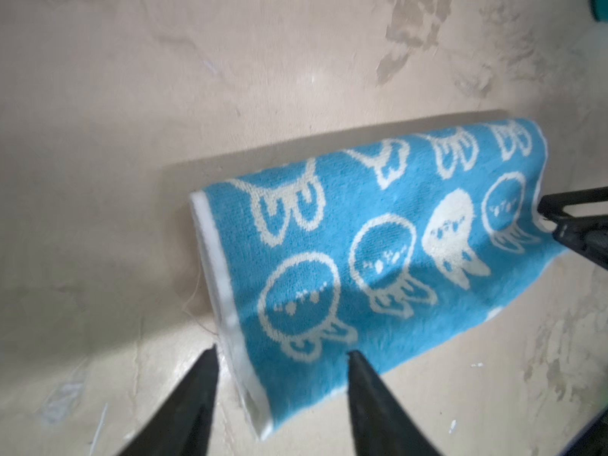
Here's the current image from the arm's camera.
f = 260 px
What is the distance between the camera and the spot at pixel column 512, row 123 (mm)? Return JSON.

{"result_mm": 200}

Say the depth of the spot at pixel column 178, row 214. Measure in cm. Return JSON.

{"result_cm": 12.2}

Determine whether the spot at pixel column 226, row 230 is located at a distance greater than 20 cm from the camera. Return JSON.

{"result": false}

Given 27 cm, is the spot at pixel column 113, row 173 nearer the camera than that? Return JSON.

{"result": true}

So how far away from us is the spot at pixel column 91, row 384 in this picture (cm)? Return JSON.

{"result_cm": 11.0}

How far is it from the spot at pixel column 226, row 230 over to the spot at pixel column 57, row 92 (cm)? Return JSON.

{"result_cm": 9.1}

